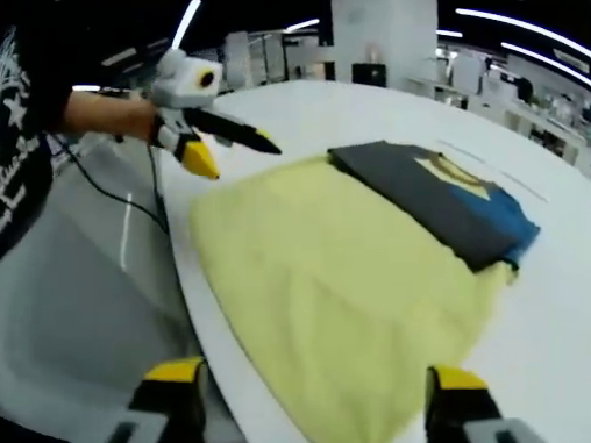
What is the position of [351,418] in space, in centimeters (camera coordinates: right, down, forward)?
(3.5, 12.5, 11.7)

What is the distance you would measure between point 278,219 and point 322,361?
175mm

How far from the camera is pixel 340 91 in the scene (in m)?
1.066

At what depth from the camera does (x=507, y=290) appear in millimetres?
161

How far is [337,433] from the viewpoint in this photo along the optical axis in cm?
11.0

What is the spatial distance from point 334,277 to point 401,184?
185 millimetres

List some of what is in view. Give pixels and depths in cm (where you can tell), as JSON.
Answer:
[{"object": "yellow cloth", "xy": [326, 290], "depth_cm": 20.2}, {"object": "shirt", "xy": [441, 214], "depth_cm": 25.7}, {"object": "table", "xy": [581, 324]}]

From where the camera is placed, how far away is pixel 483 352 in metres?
0.127

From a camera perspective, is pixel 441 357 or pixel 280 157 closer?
pixel 441 357

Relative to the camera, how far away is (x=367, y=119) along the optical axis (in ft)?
1.986

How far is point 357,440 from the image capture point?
0.340 ft

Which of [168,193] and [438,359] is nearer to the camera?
[438,359]

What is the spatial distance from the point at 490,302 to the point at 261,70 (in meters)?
5.840

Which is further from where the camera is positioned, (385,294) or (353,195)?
(353,195)

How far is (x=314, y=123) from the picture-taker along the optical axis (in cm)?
60.1

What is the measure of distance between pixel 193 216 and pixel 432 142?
497mm

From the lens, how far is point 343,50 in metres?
2.515

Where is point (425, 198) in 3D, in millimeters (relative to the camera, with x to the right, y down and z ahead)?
(166, -34, 284)
